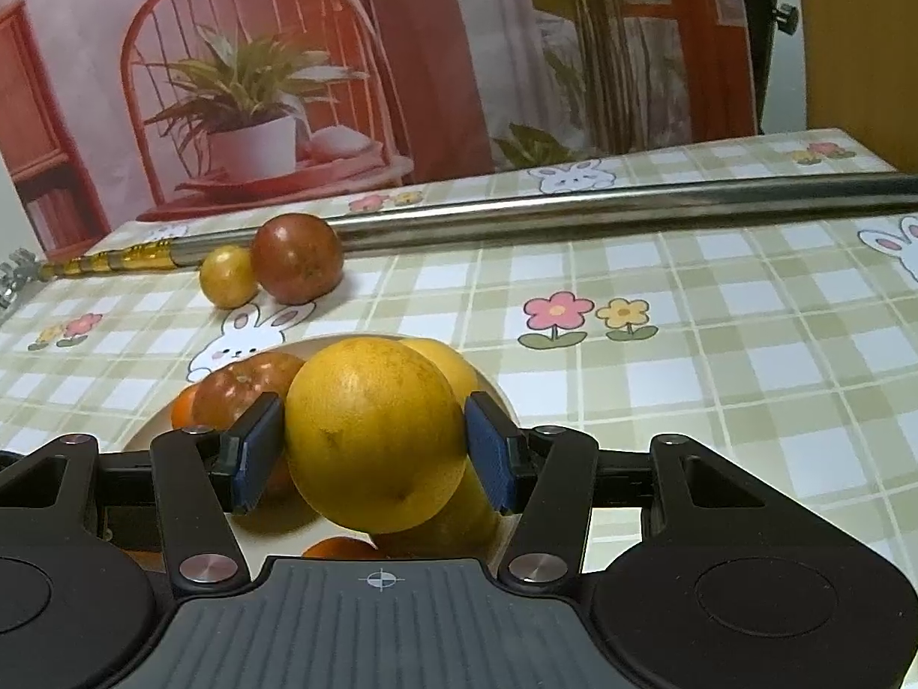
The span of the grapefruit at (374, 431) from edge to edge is 4.0 centimeters.
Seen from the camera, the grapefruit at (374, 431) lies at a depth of 11.4 centimeters.
